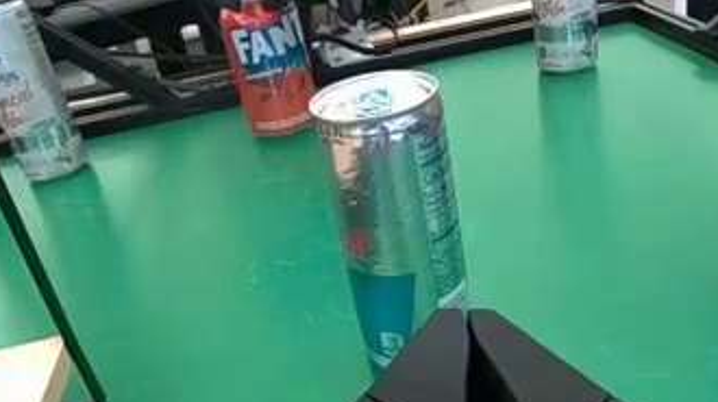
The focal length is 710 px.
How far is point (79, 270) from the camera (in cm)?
47.7
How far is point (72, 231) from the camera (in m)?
0.535
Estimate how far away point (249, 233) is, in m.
0.486
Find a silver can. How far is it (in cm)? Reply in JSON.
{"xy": [379, 114], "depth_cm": 26.8}
